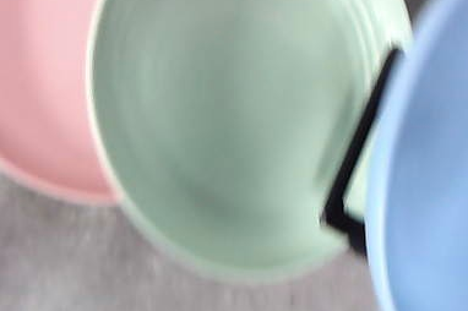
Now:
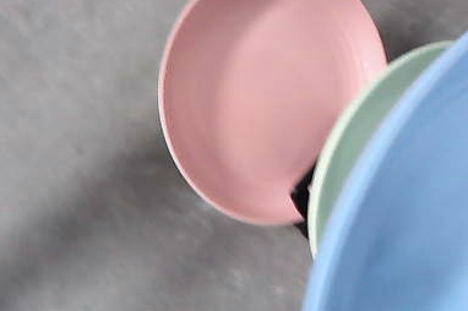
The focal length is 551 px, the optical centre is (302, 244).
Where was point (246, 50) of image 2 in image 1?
[45, 2]
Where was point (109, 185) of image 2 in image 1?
[10, 206]
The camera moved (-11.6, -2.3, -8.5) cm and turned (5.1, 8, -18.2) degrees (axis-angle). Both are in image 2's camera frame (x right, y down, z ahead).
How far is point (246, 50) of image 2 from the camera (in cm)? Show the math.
Match in image 1: (45, 2)
Lens distortion: small
Corrected for the turn = (45, 2) rotated by (-5.1, -8, 18.2) degrees = (45, -37)
Disparity in x = 45 − 246 = -201 px
Pixels from centre = 45 − 302 = -257 px
Depth = (focal length × move right − pixels from centre × move ahead) ÷ disparity = (551 × (-11.6) − (-257) × (-8.5)) ÷ (-201) = (-6391.6 − 2184.5) ÷ (-201) = -8576.1 ÷ (-201) = 42.7 cm
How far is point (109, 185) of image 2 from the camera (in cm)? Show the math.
Match in image 1: (10, 206)
Lens distortion: small
Corrected for the turn = (10, 206) rotated by (-5.1, -8, 18.2) degrees = (-71, 144)
Disparity in x = -71 − 109 = -180 px
Pixels from centre = -71 − 302 = -373 px
Depth = (focal length × move right − pixels from centre × move ahead) ÷ disparity = (551 × (-11.6) − (-373) × (-8.5)) ÷ (-180) = (-6391.6 − 3170.5) ÷ (-180) = -9562.1 ÷ (-180) = 53.1 cm
